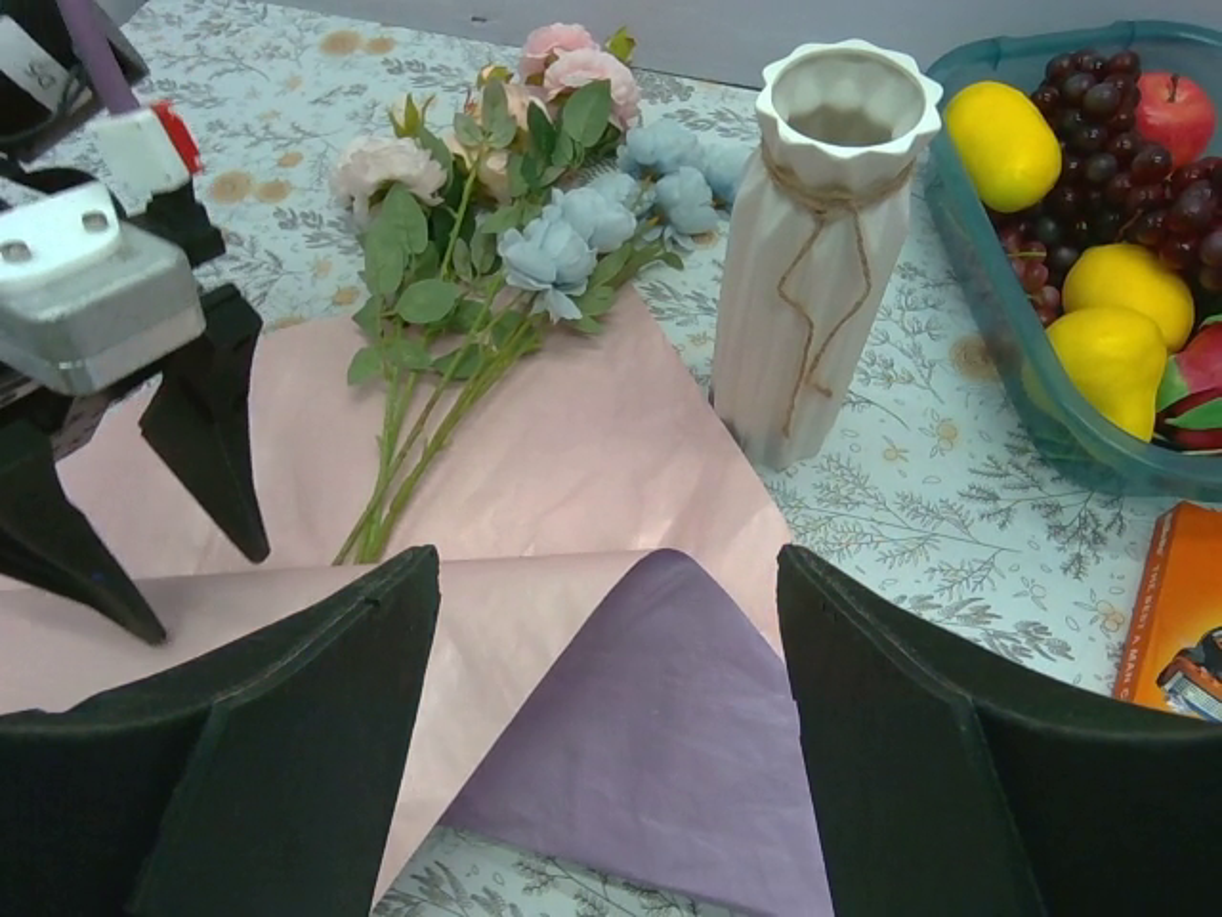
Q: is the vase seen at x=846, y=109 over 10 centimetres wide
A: No
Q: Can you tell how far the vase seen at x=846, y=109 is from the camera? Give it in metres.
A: 0.316 metres
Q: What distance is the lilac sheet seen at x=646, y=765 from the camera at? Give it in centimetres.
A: 35.9 centimetres
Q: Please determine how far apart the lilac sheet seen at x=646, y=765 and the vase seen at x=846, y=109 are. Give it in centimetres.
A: 30.9 centimetres
